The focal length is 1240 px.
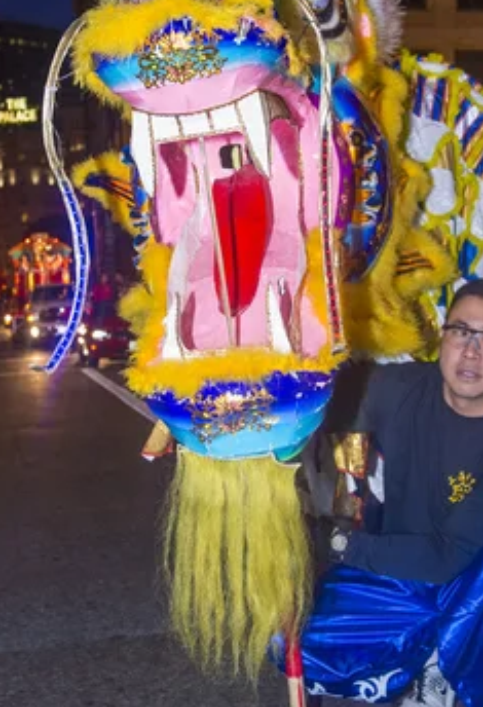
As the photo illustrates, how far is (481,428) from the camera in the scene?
3.26 metres

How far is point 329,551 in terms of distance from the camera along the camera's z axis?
3533mm

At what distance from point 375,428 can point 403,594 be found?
0.45 metres

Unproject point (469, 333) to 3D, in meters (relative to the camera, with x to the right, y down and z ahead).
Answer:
(0.59, -0.05, 3.19)

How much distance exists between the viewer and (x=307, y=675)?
3.36m

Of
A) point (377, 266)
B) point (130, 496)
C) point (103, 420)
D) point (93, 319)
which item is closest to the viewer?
point (377, 266)

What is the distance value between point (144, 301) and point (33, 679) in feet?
4.80

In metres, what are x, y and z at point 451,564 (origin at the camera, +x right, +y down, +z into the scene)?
(0.54, 0.54, 3.24)

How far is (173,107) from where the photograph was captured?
2826 millimetres

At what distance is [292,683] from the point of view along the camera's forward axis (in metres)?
3.14

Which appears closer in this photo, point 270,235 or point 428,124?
point 270,235

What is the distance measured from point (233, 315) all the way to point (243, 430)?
0.28 m

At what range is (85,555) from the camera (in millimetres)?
5940

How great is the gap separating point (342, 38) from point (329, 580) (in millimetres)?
1467

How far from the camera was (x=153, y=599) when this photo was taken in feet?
16.7

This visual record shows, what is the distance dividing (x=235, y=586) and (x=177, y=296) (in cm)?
71

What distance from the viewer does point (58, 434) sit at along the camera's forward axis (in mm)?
10423

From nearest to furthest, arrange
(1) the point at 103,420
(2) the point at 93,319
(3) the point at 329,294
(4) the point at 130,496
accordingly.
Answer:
(3) the point at 329,294 < (4) the point at 130,496 < (1) the point at 103,420 < (2) the point at 93,319

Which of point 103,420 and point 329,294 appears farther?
point 103,420

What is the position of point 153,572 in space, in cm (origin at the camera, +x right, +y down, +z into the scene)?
(-38, 95, 553)

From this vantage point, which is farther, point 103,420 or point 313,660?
point 103,420

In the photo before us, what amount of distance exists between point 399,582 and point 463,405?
0.50 metres

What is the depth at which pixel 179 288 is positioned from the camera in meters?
2.90
